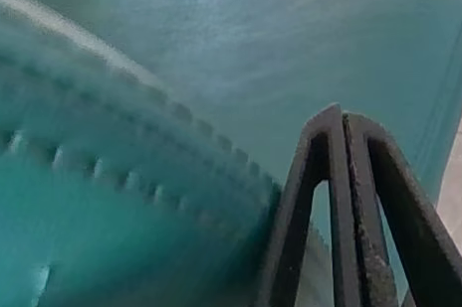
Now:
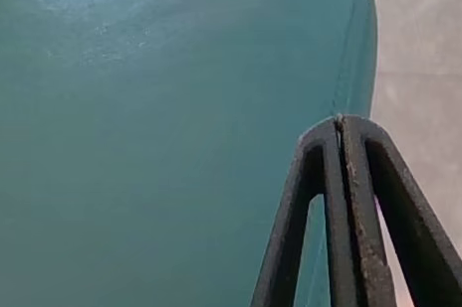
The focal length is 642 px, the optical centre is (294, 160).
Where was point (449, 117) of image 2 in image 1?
out of view
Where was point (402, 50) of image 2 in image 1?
out of view
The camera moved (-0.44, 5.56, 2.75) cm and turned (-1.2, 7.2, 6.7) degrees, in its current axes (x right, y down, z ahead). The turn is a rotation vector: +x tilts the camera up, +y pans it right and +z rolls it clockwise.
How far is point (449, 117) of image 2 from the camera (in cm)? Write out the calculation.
In image 1: out of view, so can't triangulate
Depth ≈ 109.3 cm
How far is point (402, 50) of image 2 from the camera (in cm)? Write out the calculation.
In image 1: out of view, so can't triangulate
Depth ≈ 122.5 cm
